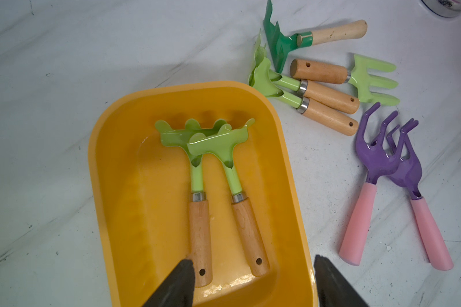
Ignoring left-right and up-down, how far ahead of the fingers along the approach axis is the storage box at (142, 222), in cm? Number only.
9.2

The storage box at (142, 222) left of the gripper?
yes

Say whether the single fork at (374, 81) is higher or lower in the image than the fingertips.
higher

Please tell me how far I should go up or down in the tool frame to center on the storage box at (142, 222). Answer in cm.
6.4 down

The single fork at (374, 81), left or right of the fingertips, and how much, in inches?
7.5 to the right

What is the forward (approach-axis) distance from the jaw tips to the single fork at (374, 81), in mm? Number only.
247

